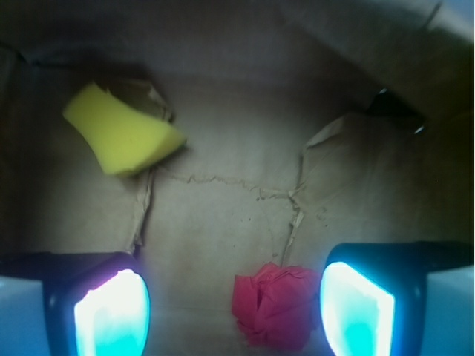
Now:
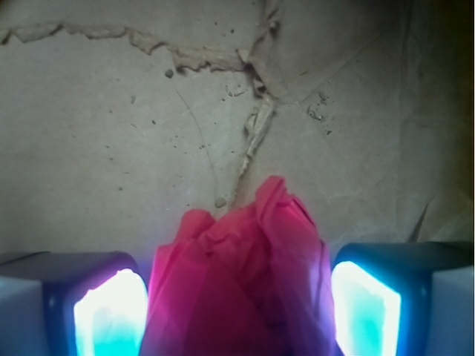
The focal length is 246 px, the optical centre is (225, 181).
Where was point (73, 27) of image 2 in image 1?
[220, 178]
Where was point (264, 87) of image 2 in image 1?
[299, 207]
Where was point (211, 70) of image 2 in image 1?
[275, 198]
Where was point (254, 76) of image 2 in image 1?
[294, 203]
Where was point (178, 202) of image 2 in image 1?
[259, 254]
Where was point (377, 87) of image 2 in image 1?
[351, 206]
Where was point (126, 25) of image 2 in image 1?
[241, 178]
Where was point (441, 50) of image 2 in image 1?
[387, 189]
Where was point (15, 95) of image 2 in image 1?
[193, 204]
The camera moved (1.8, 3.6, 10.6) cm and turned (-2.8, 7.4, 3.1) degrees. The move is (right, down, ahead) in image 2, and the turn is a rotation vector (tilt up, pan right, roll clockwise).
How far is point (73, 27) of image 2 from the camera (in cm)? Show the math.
Same point in image 1: (220, 178)
Lens distortion: too large to triangulate
Depth by eye ≈ 7.0 cm
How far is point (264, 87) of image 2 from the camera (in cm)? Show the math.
Same point in image 1: (299, 207)
Lens distortion: small
With the camera's turn undone = (299, 207) rotated by (2.8, -7.4, -3.1) degrees = (266, 191)
Shift in y = 191 - 87 = 104 px
Pixels from centre = 191 - 181 = 10 px
Depth = (focal length · move down - pixels from centre · move ahead) / shift = (246 · 3.6 - 10 · 10.6) / 104 = (885.6 - 106) / 104 = 779.6 / 104 = 7.5 cm
